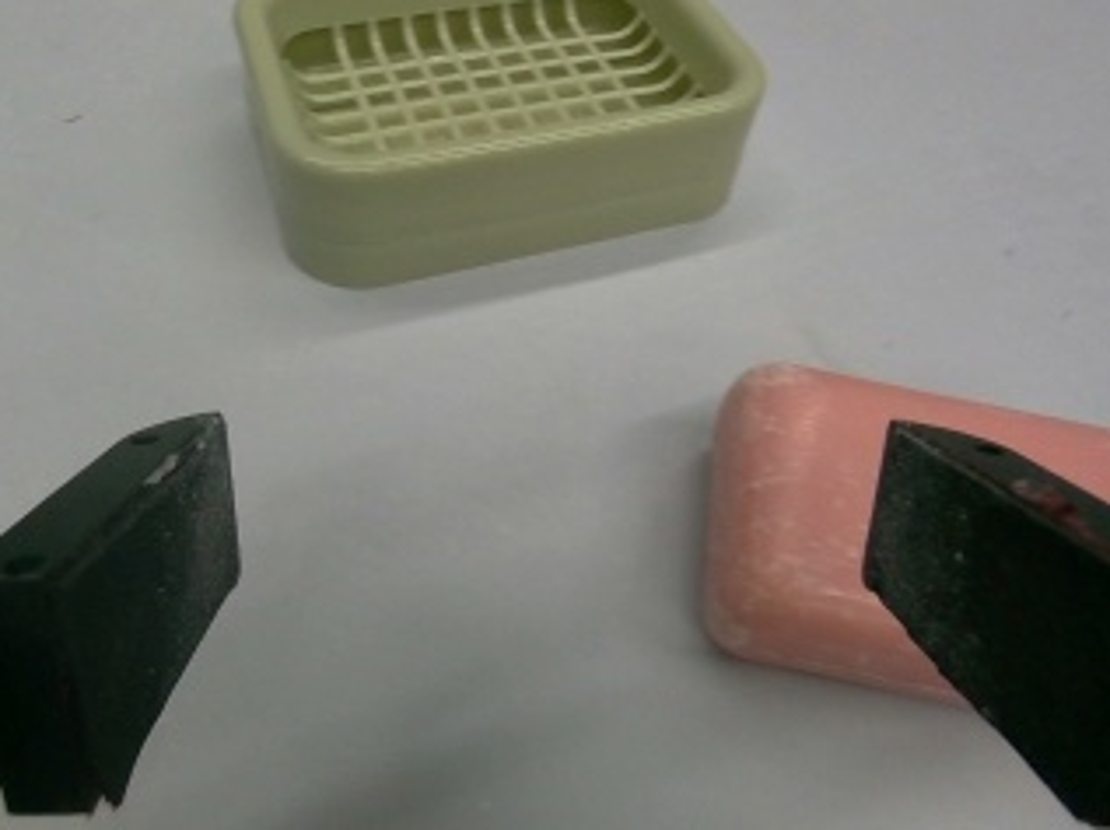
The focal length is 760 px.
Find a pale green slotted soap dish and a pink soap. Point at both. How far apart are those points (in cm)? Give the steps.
Pale green slotted soap dish: pixel (586, 82), depth ≈ 20.7 cm
Pink soap: pixel (800, 618), depth ≈ 12.4 cm
Difference across the image ≈ 12.6 cm
Depth difference = 20.7 - 12.4 = 8.3 cm
Total distance = √(difference across the image² + depth difference²) = √(12.6² + 8.3²) = 15.1 cm
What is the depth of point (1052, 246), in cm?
20.5
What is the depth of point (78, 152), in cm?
20.3
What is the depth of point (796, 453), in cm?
13.6
